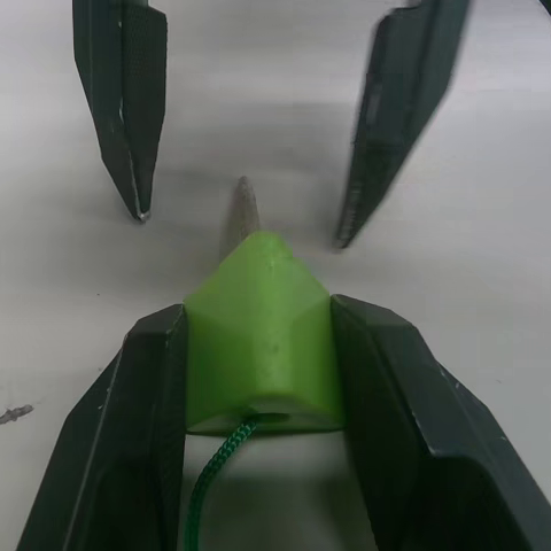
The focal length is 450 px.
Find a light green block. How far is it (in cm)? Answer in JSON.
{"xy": [260, 339], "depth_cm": 7.7}
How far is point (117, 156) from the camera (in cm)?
10.8
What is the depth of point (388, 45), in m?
0.09
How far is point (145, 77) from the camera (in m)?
0.10
